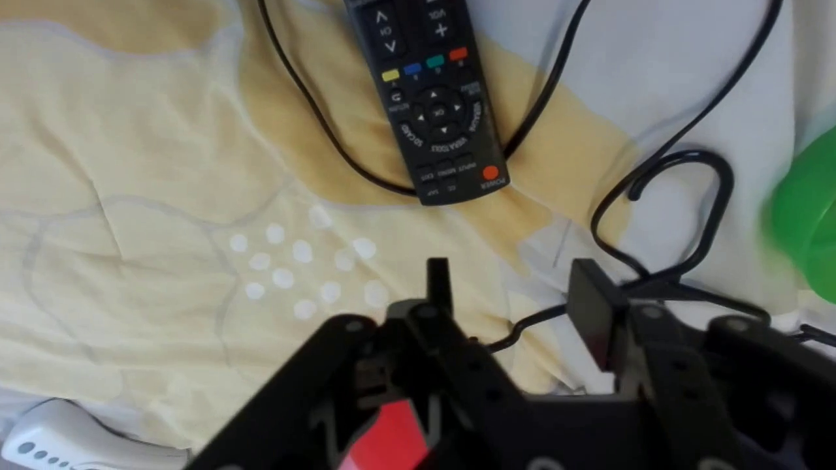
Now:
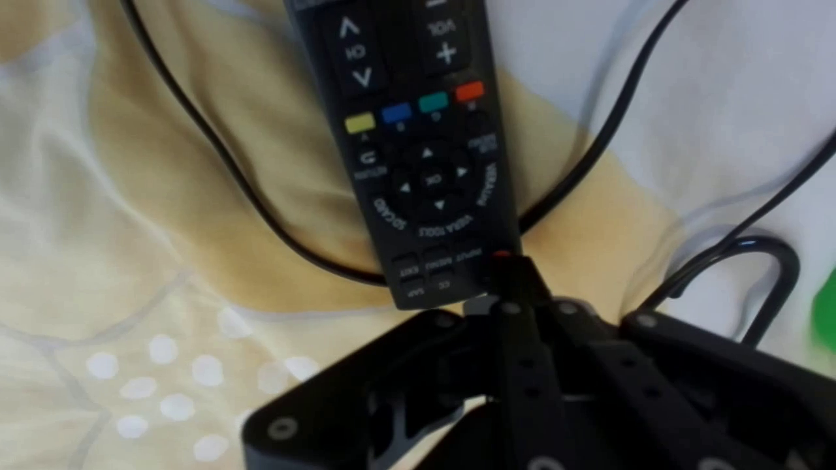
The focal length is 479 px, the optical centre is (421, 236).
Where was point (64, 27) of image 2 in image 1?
[226, 25]
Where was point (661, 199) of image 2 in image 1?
[612, 123]
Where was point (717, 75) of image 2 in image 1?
[639, 29]
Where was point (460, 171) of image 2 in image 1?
[456, 107]
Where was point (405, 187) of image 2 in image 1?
[421, 117]
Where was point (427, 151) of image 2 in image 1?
[433, 94]
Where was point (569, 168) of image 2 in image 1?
[538, 101]
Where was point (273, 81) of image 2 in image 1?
[339, 50]
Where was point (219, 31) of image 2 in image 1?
[308, 21]
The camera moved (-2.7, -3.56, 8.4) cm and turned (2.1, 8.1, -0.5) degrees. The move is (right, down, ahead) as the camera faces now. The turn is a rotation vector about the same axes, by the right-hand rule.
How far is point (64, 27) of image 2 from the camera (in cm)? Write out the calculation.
Same point in image 1: (226, 25)
Lens distortion: small
Without the rotation = (226, 25) rotated by (-2.1, -8.1, 0.5) degrees = (148, 29)
Shift in x = 148 − 64 = 84 px
Pixels from centre = 148 − 421 = -273 px
Depth = (focal length × move right − pixels from centre × move ahead) / shift = (479 × (-2.7) − (-273) × 8.4) / 84 = (-1293.3 − (-2293.2)) / 84 = 999.9 / 84 = 11.9 cm
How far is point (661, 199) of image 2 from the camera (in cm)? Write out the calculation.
Same point in image 1: (612, 123)
Lens distortion: small
Without the rotation = (612, 123) rotated by (-2.1, -8.1, 0.5) degrees = (537, 147)
Shift in x = 537 − 661 = -124 px
Pixels from centre = 537 − 421 = 116 px
Depth = (focal length × move right − pixels from centre × move ahead) / shift = (479 × (-2.7) − 116 × 8.4) / (-124) = (-1293.3 − 974.4) / (-124) = -2267.7 / (-124) = 18.3 cm
